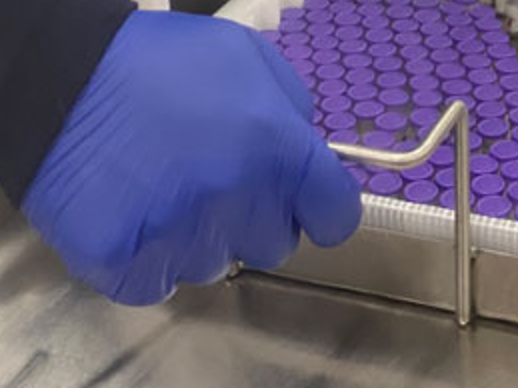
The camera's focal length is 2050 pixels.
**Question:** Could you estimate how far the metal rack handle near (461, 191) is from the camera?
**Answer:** 76.7 cm

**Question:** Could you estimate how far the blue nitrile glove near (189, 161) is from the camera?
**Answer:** 70.2 cm

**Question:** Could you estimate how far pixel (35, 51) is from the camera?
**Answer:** 71.0 cm

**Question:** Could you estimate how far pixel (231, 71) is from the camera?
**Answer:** 71.8 cm

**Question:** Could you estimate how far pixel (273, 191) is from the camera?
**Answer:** 72.1 cm

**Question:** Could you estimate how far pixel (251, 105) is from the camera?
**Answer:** 71.2 cm

